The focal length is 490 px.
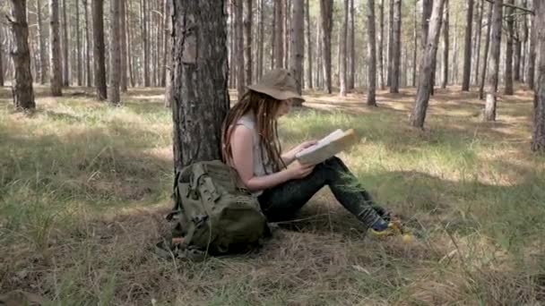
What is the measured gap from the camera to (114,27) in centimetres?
1230

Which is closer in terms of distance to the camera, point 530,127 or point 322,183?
point 322,183

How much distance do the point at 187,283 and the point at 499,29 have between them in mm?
11973

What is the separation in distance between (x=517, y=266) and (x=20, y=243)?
289 cm

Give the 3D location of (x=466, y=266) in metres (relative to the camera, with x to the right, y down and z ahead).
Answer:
(0.96, 0.56, 2.45)

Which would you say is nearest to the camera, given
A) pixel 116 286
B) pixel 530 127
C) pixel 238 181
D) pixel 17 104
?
pixel 116 286

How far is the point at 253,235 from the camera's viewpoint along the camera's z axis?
308 centimetres

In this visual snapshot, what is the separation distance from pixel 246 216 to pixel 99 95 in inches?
456

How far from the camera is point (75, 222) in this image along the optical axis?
3631 mm

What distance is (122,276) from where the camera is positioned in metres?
2.82

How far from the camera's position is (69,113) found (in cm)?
968

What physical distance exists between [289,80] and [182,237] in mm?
1313

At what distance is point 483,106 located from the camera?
1616 centimetres

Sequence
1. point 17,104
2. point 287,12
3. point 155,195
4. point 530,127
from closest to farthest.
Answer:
point 155,195 < point 17,104 < point 530,127 < point 287,12

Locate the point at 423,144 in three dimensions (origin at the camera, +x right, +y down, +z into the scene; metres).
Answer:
(2.41, -0.14, 7.84)

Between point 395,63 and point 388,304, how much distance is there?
18125 millimetres

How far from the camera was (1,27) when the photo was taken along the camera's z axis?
4025cm

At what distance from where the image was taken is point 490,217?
3592mm

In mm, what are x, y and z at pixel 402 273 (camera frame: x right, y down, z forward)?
(718, 664, 2713)

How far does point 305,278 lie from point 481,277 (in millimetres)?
972

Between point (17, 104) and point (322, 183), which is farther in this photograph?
point (17, 104)

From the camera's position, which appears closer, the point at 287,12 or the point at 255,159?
the point at 255,159

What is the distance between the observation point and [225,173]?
10.6 ft
